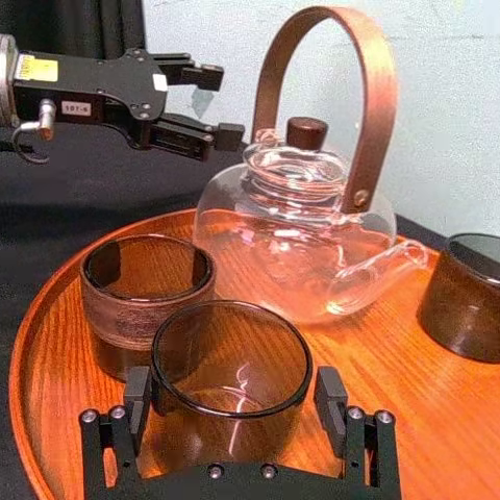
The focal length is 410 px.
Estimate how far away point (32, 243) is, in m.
0.35
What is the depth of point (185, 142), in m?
0.27
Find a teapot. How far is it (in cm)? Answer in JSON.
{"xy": [296, 228], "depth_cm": 24.8}
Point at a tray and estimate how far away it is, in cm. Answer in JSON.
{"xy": [472, 419], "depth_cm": 22.0}
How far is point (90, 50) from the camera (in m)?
0.84
